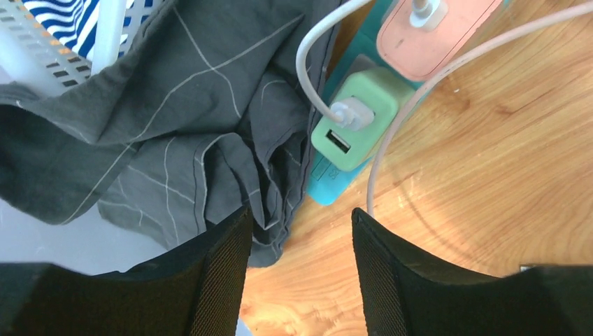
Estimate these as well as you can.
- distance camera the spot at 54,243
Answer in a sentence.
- In this image, the depth of the spot at 54,243 is roughly 33.2cm.
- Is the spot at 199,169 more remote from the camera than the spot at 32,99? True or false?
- true
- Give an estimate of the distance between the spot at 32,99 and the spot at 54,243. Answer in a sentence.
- The 3D distance between the spot at 32,99 and the spot at 54,243 comes to 26.3cm.
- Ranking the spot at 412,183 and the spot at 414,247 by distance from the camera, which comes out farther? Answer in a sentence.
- As for the spot at 412,183 and the spot at 414,247, the farther away is the spot at 412,183.
